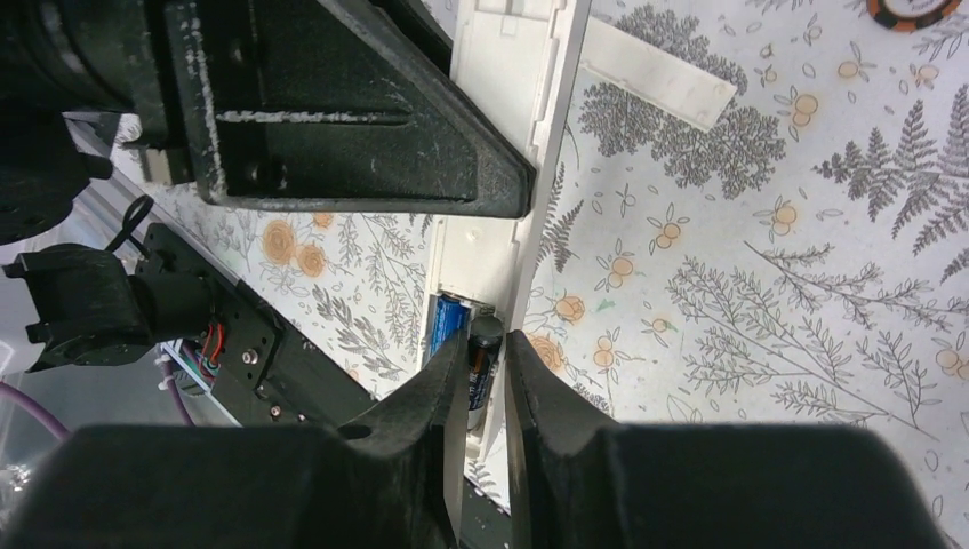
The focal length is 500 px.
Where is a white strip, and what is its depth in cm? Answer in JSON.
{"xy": [634, 65], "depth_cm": 30.0}
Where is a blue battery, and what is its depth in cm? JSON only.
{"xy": [449, 309], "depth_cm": 14.8}
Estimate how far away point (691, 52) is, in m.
0.288
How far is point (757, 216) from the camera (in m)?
0.281
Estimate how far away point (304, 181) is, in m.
0.137
